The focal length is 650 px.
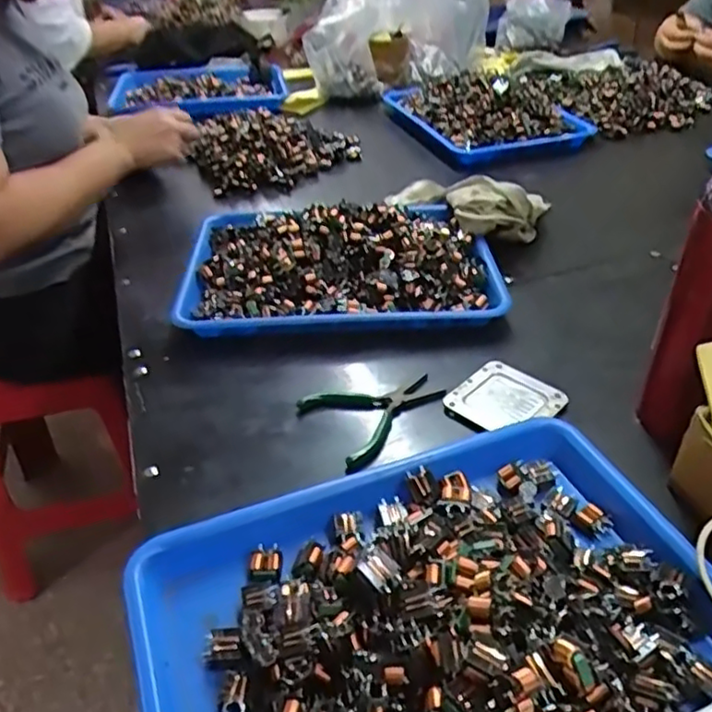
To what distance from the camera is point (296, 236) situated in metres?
0.70

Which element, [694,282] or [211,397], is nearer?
[694,282]

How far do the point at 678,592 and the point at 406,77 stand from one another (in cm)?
126.1

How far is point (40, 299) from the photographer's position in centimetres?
89.4

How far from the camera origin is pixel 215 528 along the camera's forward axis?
0.42m

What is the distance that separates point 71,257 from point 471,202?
0.56 metres

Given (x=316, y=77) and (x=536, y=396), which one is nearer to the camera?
(x=536, y=396)

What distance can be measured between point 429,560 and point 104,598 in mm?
1125

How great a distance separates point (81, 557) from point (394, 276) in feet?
3.10

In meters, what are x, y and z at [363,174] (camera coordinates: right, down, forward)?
(0.012, -0.287, 1.028)

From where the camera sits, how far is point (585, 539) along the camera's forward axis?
0.43 meters

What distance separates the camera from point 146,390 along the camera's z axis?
1.920 ft

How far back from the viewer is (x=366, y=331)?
63.4 centimetres

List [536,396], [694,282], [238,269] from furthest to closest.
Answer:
1. [238,269]
2. [536,396]
3. [694,282]

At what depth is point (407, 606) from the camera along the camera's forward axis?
13.45 inches

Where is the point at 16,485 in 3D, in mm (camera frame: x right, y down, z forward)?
(-756, 288, 1444)

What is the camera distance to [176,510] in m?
0.48

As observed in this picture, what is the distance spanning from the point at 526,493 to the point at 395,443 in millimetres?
117

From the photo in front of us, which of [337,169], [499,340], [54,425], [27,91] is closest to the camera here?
[499,340]

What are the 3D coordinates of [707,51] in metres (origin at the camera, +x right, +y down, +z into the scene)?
(0.642, -0.556, 1.184)

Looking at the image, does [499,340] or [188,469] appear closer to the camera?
[188,469]

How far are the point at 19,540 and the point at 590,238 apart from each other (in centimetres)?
113.0

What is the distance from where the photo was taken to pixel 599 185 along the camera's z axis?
1.05 meters
